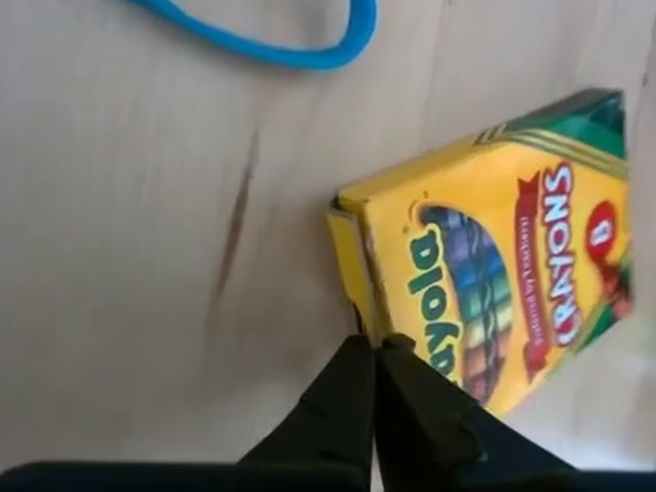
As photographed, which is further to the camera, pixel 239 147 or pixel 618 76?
pixel 618 76

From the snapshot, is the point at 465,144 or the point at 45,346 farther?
the point at 465,144

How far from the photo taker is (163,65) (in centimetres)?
7.9

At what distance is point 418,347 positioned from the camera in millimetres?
106

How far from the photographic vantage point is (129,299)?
0.263 feet

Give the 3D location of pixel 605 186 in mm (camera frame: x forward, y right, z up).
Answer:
(141, 74, 16)

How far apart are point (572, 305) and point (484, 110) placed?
2.32 inches

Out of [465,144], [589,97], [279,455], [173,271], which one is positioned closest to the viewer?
[279,455]

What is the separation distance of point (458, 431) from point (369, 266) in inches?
1.52

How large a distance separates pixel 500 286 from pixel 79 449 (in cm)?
9.1

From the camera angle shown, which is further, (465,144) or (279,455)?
(465,144)

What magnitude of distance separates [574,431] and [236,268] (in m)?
0.138

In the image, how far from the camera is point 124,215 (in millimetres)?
78

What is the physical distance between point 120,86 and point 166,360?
43mm

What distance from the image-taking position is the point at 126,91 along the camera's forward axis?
0.076 metres

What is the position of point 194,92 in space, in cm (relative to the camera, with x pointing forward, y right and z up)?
(8.2, -2.1, 2.4)

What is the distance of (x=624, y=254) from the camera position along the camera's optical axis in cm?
15.4

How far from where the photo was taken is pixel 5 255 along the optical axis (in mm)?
70

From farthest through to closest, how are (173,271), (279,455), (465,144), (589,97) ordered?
(589,97) > (465,144) > (173,271) > (279,455)

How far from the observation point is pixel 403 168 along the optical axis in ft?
0.351

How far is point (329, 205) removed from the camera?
0.100 meters

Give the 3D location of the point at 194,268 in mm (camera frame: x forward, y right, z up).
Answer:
(86, -22, -4)

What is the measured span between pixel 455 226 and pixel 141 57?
0.218 ft
